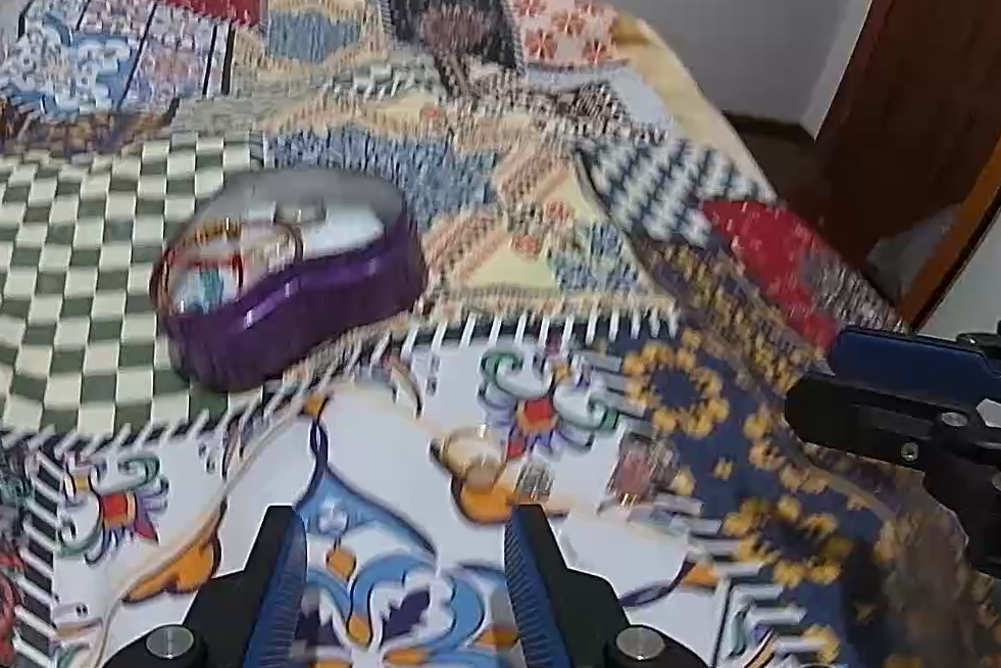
Give your best guess for how wide the purple heart-shaped box at x=295, y=291 is. Roughly is fine. Spell it out. Four inches
Say the depth of the patchwork bedspread at x=19, y=281. Roughly is fine. Spell it out. Nine inches
